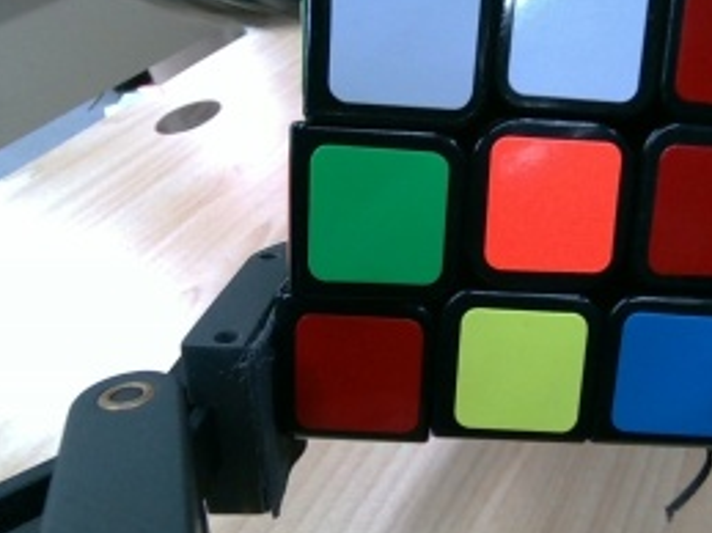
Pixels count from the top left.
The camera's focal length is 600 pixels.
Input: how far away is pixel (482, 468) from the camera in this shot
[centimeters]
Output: about 17.4 centimetres
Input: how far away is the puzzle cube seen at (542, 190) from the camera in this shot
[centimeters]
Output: about 7.3 centimetres
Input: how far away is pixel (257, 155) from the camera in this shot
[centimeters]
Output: about 37.1 centimetres
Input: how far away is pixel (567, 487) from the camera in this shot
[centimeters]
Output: about 16.1 centimetres
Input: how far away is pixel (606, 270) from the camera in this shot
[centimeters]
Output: about 7.5 centimetres
